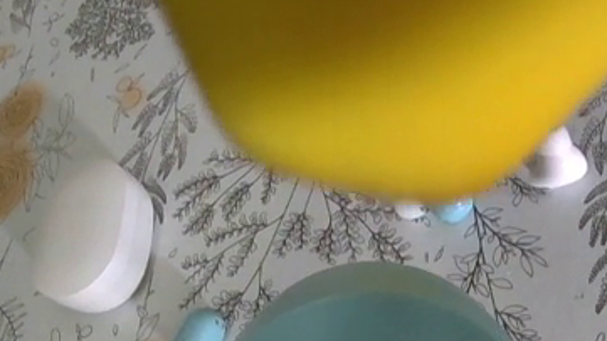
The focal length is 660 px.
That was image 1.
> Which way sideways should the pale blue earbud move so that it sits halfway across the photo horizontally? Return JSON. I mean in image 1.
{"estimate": "right"}
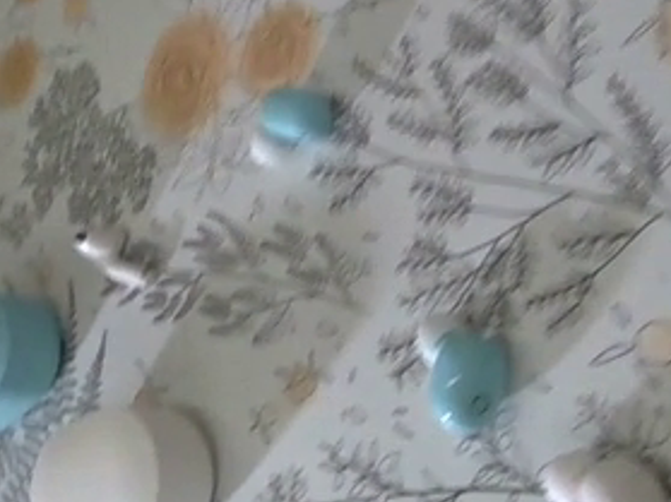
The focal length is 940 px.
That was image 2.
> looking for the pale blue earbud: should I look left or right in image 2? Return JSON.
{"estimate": "right"}
